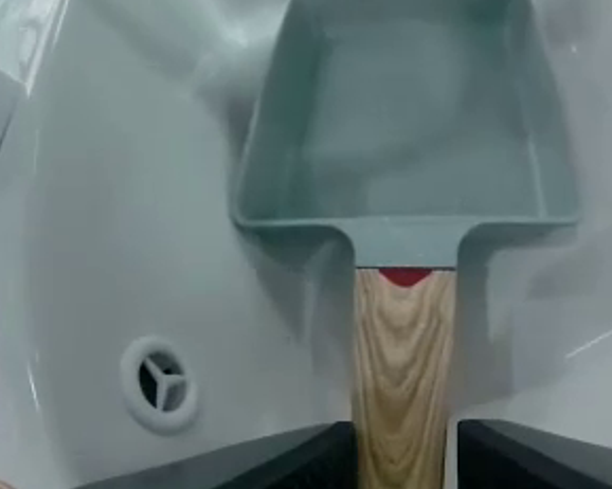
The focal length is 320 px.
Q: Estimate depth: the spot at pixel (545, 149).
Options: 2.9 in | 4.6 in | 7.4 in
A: 4.6 in
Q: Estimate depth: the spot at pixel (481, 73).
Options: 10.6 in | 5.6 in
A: 5.6 in
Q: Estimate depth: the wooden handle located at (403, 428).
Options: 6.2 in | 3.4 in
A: 3.4 in
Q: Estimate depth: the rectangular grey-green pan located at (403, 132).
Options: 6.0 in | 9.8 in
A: 6.0 in
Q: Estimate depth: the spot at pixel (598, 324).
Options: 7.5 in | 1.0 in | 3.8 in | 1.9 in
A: 3.8 in
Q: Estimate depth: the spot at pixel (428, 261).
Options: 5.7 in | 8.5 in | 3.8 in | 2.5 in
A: 3.8 in
